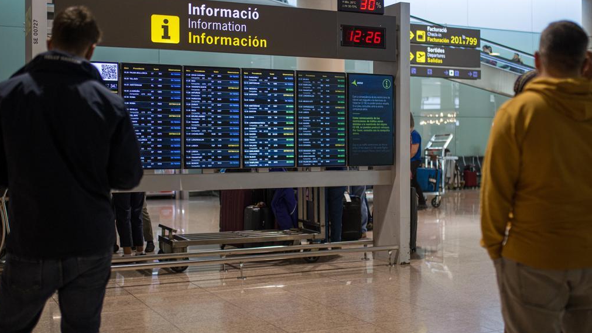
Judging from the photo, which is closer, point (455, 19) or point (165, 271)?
point (165, 271)

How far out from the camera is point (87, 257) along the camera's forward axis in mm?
2480

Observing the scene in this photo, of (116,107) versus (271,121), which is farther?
(271,121)

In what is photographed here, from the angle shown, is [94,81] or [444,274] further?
[444,274]

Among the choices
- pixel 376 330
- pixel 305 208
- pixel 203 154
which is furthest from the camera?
pixel 305 208

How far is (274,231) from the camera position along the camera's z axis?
25.4 feet

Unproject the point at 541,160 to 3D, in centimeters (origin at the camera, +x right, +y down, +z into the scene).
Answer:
(84, -2, 233)

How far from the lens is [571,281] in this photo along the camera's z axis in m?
2.38

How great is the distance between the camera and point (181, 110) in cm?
646

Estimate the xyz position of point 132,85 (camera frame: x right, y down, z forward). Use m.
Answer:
(-1.51, -0.75, 6.25)

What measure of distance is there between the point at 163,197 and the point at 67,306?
49.4ft

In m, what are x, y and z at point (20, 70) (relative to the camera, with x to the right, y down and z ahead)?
(-1.05, -0.37, 2.57)

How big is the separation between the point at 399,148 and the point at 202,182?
2.23 m

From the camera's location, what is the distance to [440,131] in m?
20.6

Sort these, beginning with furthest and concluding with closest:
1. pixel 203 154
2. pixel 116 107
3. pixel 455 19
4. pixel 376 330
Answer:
pixel 455 19 > pixel 203 154 > pixel 376 330 > pixel 116 107

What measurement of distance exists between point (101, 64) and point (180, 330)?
9.09 feet

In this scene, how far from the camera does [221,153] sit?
21.8 feet

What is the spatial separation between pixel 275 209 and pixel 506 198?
19.2 ft

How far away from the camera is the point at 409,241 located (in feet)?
24.8

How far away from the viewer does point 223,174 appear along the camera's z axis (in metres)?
6.65

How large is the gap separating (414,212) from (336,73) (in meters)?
2.09

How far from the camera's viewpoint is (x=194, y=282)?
6.45 metres

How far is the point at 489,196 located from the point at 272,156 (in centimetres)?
459
